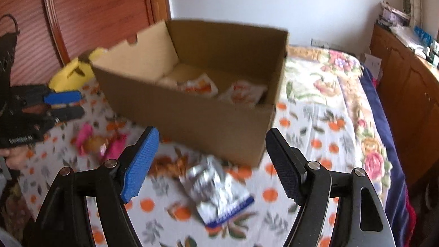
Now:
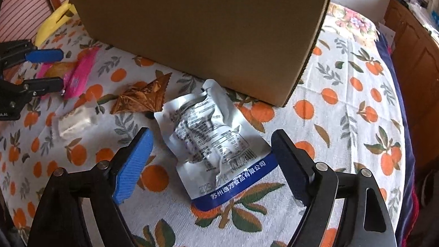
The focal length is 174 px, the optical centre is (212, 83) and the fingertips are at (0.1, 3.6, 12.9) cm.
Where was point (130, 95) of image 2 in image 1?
[162, 166]
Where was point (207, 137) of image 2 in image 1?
[211, 189]
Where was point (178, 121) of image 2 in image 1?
[194, 180]
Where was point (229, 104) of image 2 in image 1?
[223, 170]
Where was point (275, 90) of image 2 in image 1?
[251, 154]
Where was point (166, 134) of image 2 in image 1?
[188, 189]
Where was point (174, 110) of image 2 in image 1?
[192, 175]
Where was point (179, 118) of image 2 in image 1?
[195, 179]
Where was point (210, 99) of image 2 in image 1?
[212, 168]
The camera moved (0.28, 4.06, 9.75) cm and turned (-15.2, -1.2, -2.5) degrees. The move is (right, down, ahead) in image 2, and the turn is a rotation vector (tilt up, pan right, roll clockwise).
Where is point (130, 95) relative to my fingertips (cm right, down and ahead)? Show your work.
In image 1: (162, 166)
Lens distortion: large, but it has little effect on this depth
Without the rotation = (162, 166) rotated by (15.2, 1.2, 2.5) degrees = (168, 112)
Shift in x = 168 - 130 = 38 px
Pixels from centre = 168 - 212 = -44 px
Depth = (focal length × move right - pixels from centre × move ahead) / shift = (174 × 0.28 - (-44) × 9.75) / 38 = (48.72 - (-429)) / 38 = 477.72 / 38 = 12.6 cm
Right of the camera ≈ -6.5 cm
Down from the camera ≈ 1.0 cm
From the fingertips = (right, down, depth) - fingertips = (-6.5, 1.0, 12.6) - (0.1, 3.6, 12.9) = (-6.6, -2.6, -0.3) cm
Would the fingertips close on that exact spot? no
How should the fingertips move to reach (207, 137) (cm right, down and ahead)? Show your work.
In image 1: (211, 189)
Lens distortion: too large to triangulate
Estimated depth ≈ 10.8 cm
Right of the camera ≈ -0.4 cm
Down from the camera ≈ 3.5 cm
From the fingertips = (right, down, depth) - fingertips = (-0.4, 3.5, 10.8) - (0.1, 3.6, 12.9) = (-0.5, -0.1, -2.1) cm
Would the fingertips close on that exact spot? yes
